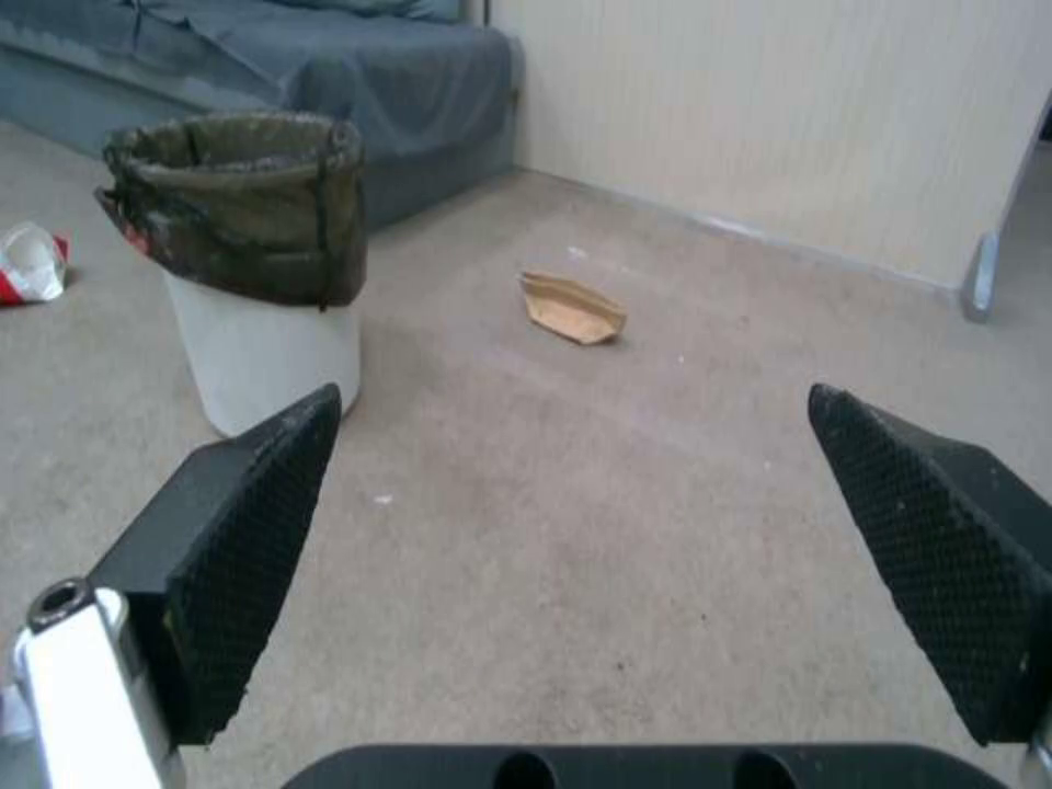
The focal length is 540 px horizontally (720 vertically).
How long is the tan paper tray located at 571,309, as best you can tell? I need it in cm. 19.2
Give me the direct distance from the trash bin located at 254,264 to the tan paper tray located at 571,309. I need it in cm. 53.3
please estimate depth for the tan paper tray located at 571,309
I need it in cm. 93.5
